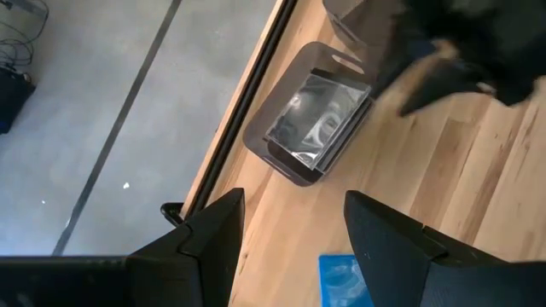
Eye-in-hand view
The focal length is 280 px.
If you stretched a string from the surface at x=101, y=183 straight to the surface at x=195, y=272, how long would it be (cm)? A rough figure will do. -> 195 cm.
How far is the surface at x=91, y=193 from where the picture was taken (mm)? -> 1702 mm.
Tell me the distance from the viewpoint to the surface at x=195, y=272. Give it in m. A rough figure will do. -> 0.05 m.
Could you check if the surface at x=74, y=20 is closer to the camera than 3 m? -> Yes.
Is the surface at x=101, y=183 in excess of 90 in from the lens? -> No.
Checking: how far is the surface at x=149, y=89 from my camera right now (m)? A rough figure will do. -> 1.71 m.
